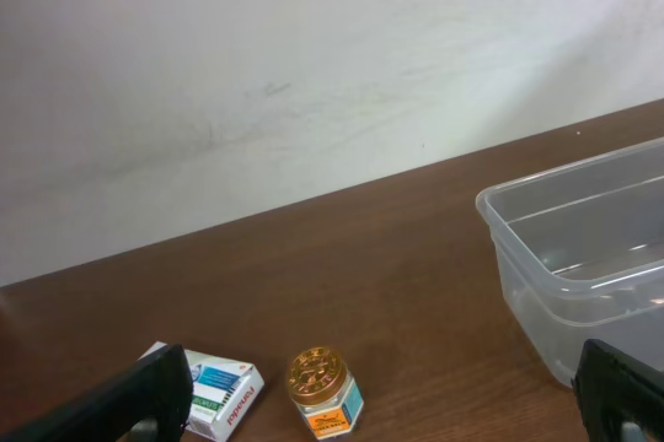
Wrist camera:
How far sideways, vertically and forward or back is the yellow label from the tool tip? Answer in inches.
1.5 inches to the left, 6.4 inches down, 4.2 inches forward.
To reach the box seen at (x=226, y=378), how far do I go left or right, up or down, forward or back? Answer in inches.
4.8 inches to the left, 6.6 inches down, 5.8 inches forward.
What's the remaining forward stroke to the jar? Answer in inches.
4.4 inches.
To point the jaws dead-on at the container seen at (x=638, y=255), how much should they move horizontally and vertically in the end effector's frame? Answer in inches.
8.7 inches to the right, 4.3 inches down.
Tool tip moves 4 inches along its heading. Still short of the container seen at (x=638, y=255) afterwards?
Yep.
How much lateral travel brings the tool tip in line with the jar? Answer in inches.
1.6 inches to the left.
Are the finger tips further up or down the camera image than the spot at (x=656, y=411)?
Up.
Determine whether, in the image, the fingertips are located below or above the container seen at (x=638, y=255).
Below.
